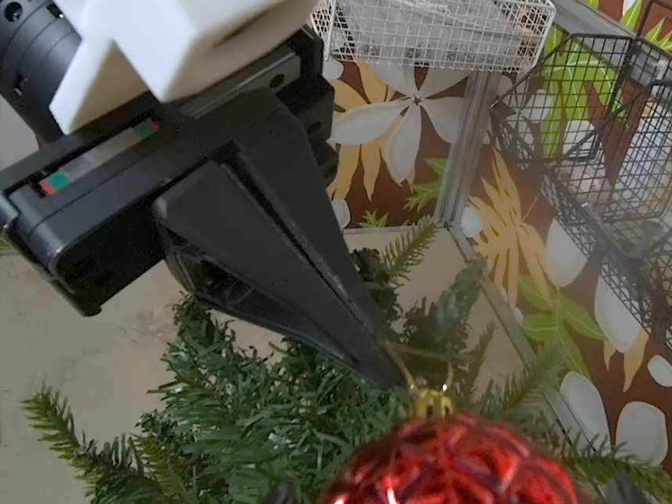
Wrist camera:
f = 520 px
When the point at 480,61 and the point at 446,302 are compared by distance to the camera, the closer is the point at 446,302.
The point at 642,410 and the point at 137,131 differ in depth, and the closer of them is the point at 137,131.
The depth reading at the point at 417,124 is 817 mm.
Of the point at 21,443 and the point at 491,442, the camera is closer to the point at 491,442.
